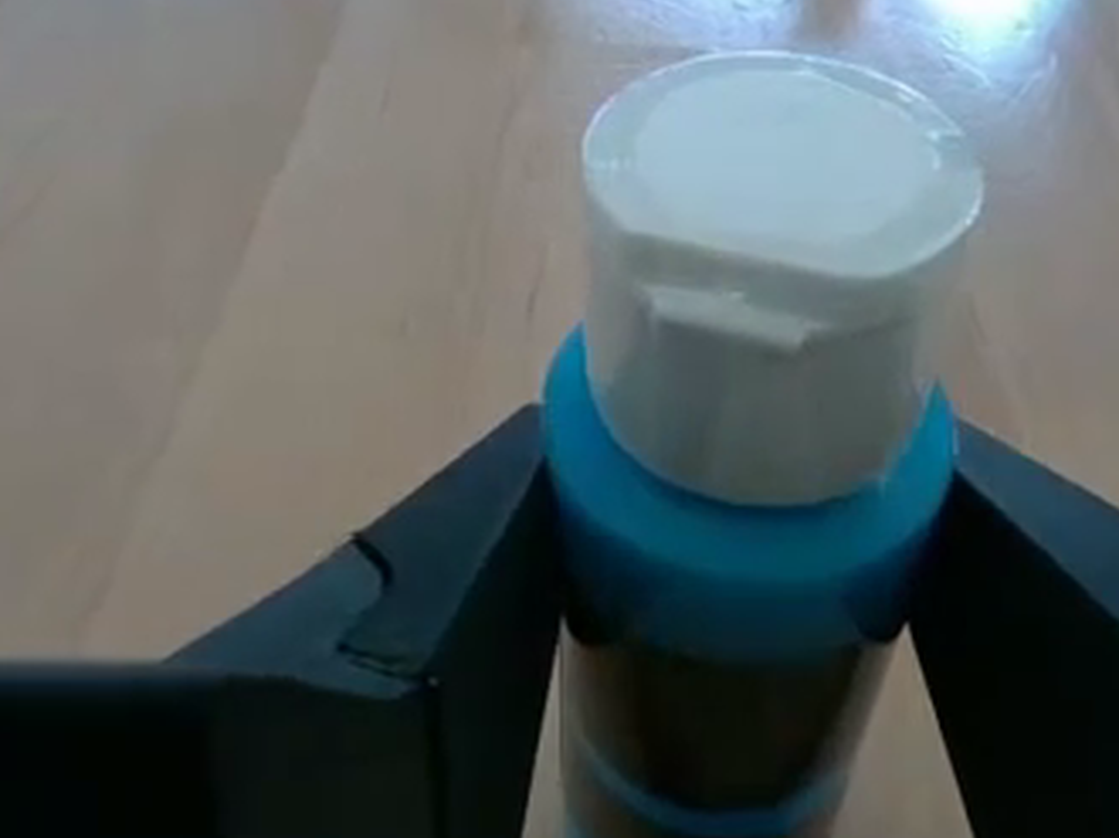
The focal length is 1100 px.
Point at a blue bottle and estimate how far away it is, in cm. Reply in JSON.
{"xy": [784, 184], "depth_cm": 7.1}
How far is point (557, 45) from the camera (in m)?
0.281
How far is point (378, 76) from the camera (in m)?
0.267
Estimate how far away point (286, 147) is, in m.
0.243
